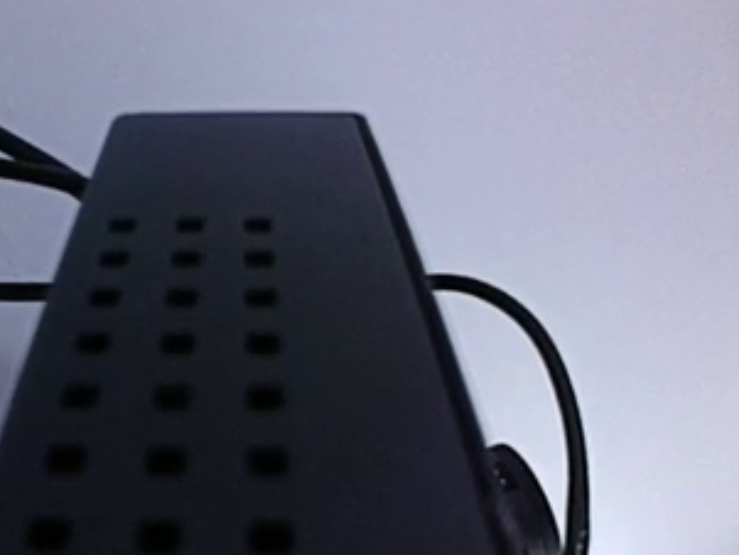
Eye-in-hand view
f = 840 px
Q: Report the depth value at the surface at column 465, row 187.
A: Looks like 730mm.
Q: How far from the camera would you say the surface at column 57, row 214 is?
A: Depth: 608mm.
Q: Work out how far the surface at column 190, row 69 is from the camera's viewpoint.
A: It's about 643mm away.
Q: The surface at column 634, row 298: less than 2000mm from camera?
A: Yes
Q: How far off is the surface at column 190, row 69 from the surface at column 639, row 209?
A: Roughly 445mm in a straight line.
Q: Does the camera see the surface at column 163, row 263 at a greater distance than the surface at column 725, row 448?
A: No
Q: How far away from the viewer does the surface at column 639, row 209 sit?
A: About 798mm from the camera.
